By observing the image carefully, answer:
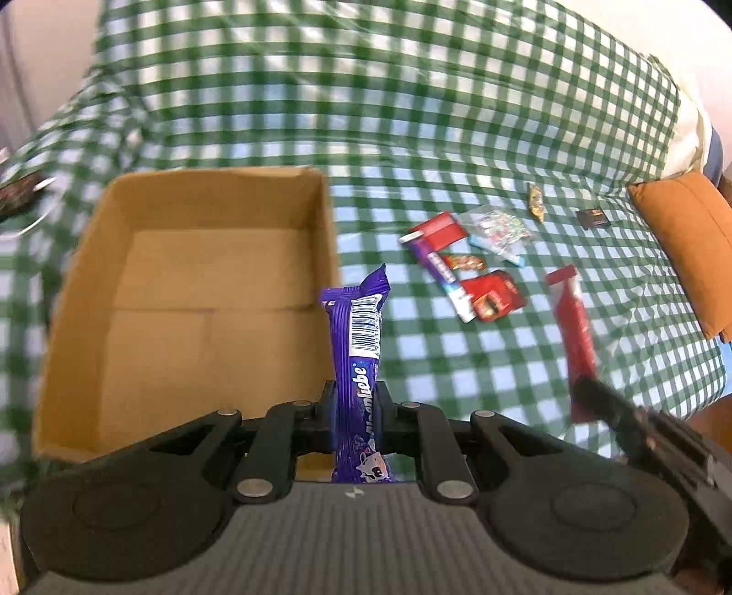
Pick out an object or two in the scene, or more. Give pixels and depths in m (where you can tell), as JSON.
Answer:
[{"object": "green-and-white checked cloth", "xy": [411, 114], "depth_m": 0.588}, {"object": "orange cushion", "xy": [690, 242]}]

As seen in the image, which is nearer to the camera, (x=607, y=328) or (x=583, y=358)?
(x=583, y=358)

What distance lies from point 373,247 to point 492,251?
0.21 meters

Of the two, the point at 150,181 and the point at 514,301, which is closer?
the point at 150,181

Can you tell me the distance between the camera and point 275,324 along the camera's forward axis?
389mm

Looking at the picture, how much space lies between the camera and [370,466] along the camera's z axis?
0.13 m

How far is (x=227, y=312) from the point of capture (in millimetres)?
386

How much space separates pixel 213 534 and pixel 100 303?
39.7 cm

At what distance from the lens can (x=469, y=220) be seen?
1.836 feet

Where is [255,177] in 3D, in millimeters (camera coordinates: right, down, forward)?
(-124, -156, 384)

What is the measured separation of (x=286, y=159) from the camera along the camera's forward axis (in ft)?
1.92

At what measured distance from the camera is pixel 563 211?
651 millimetres

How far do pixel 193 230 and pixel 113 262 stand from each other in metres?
0.13

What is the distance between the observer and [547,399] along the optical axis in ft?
1.34

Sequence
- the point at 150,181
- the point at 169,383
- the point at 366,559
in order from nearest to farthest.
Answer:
the point at 366,559, the point at 169,383, the point at 150,181

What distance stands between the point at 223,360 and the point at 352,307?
0.25 m

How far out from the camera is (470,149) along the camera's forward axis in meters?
0.66

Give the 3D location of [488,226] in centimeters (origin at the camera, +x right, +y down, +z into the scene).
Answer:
(23.5, -13.9, 56.2)
